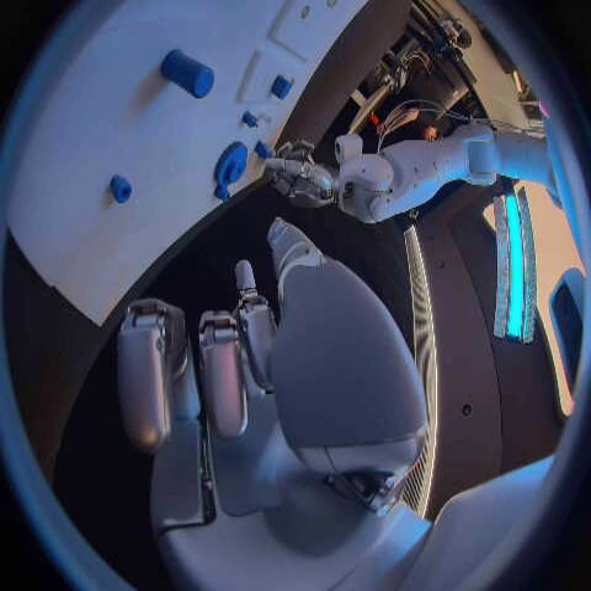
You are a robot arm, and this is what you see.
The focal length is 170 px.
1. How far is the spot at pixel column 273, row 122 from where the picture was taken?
About 22.6 cm.
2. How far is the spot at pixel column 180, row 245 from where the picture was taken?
About 24.8 cm.
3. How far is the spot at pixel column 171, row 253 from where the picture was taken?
About 23.7 cm.
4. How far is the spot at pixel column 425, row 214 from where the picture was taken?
About 206.2 cm.
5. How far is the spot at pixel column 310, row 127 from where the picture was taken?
About 38.5 cm.
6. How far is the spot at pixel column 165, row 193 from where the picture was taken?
About 13.5 cm.
